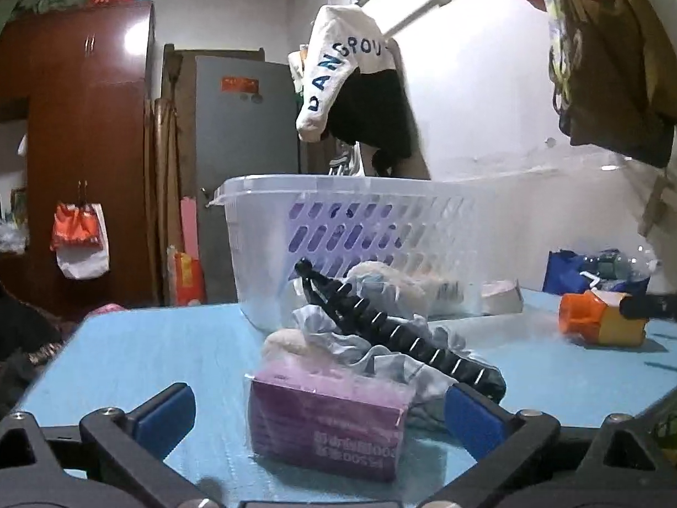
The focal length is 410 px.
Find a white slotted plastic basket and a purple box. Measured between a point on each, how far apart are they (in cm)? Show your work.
White slotted plastic basket: pixel (339, 222), depth ≈ 33.2 cm
Purple box: pixel (339, 422), depth ≈ 13.4 cm
Gap in the image plane ≈ 10.1 cm
Depth gap = 33.2 - 13.4 = 19.8 cm
Distance = sqrt(gap in the image plane^2 + depth gap^2) = sqrt(10.1^2 + 19.8^2) = 22.2 cm
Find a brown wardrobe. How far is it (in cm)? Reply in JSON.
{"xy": [75, 70], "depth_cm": 190.2}
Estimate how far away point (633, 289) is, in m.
0.651
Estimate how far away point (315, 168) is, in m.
2.847
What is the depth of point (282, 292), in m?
0.327
